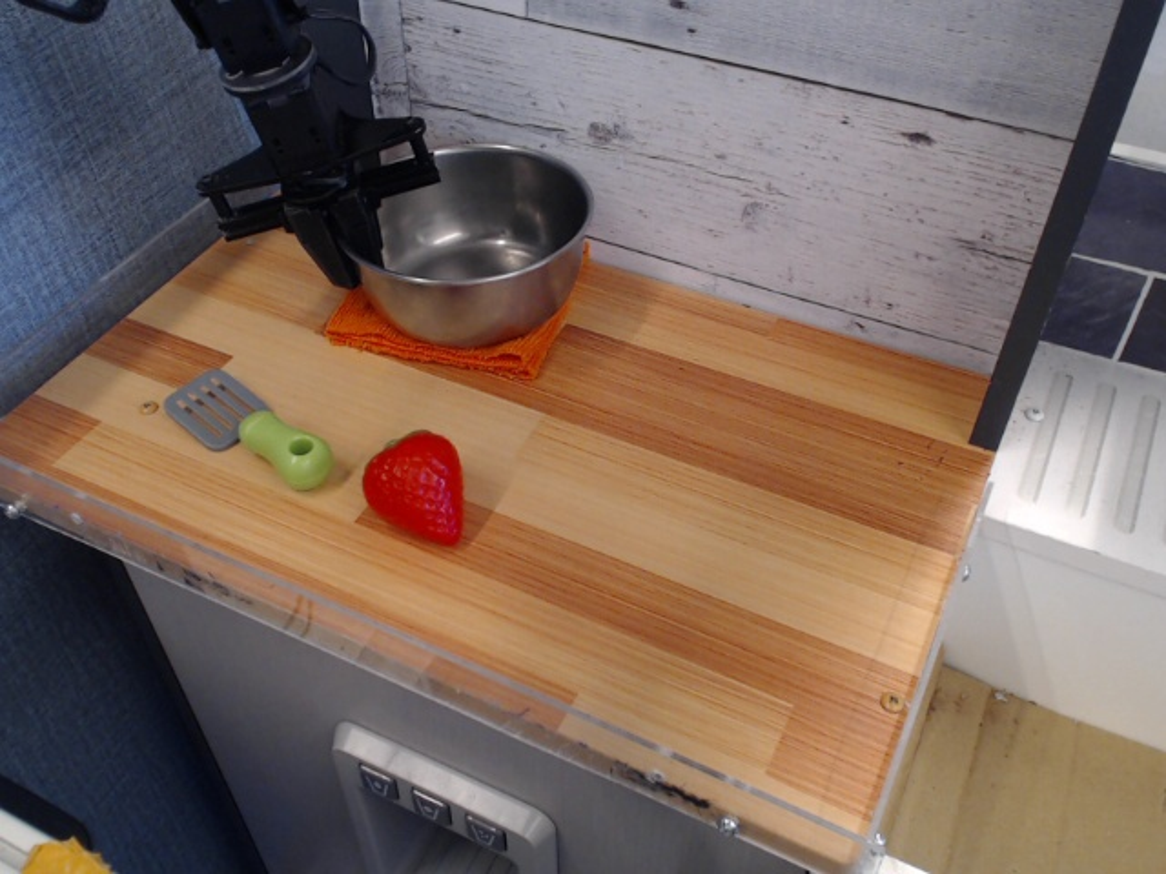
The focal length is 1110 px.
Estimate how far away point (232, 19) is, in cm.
42.5
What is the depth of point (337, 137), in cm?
47.9
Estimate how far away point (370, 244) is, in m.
0.504
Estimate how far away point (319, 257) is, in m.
0.505
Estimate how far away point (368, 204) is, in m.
0.488
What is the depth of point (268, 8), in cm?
42.4
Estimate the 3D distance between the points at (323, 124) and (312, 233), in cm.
5.3
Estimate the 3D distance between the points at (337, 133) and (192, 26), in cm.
7.3
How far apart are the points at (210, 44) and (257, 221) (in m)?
0.081
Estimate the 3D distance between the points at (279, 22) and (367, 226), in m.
0.096
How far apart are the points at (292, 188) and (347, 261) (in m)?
0.049
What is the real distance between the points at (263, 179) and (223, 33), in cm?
6.7
